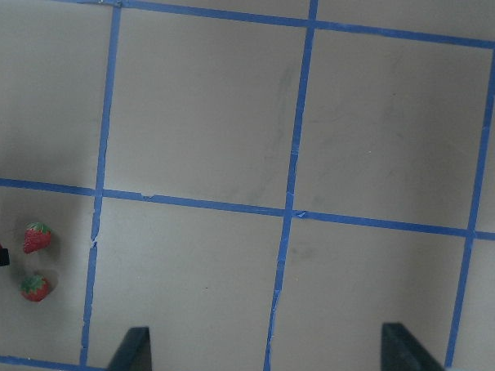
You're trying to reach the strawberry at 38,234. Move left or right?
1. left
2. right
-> 1
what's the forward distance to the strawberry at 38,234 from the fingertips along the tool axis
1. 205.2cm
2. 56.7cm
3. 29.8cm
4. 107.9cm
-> 3
